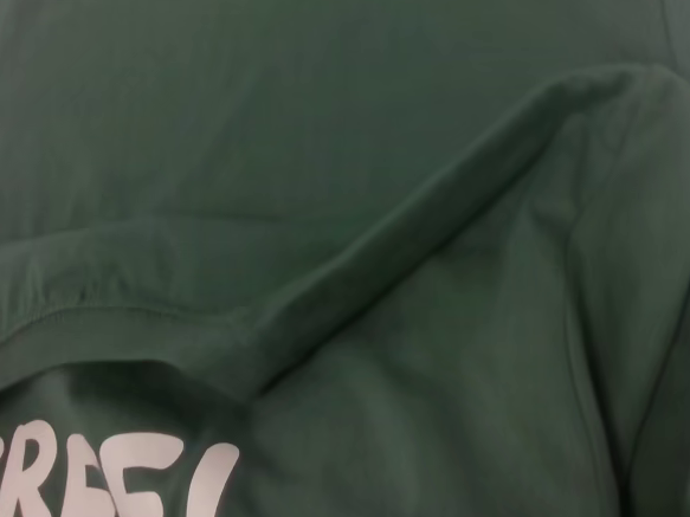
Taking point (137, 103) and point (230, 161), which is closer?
point (230, 161)

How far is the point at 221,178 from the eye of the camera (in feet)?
1.073

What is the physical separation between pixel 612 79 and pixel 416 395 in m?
0.131

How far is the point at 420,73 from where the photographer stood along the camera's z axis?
29.8cm

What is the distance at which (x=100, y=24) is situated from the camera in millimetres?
426

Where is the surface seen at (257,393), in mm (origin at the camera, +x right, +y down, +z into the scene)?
(-33, 51, 272)

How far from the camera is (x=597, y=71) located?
0.260m

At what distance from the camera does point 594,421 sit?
215mm

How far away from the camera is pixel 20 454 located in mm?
314

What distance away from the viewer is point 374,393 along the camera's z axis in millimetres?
249

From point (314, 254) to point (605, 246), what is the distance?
0.109 metres

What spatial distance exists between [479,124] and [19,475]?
0.242 m

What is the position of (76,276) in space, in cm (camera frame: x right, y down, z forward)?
(-11.7, 0.8, 31.5)

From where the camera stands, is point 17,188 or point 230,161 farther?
point 17,188

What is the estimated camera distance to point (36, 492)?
303mm

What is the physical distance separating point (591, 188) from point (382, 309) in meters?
0.083

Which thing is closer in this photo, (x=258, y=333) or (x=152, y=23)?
(x=258, y=333)

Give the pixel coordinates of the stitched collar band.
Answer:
(96,322)
